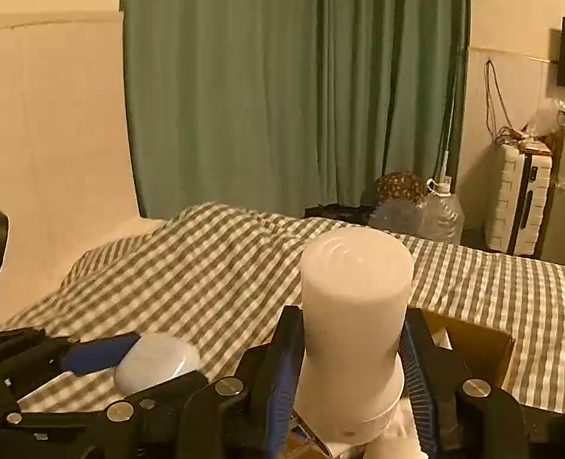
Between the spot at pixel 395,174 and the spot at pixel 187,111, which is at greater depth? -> Probably the spot at pixel 395,174.
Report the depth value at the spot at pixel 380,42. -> The camera is 201.4 cm from the spot at pixel 380,42.
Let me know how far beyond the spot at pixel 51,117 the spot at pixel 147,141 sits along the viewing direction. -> Roughly 34.6 cm.
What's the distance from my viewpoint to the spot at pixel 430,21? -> The spot at pixel 430,21 sits about 183.2 cm away.
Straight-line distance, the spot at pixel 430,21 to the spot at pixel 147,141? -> Just about 180.9 cm.
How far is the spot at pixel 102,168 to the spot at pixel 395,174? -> It comes to 188.3 cm.
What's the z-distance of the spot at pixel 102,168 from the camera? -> Around 82.5 cm.
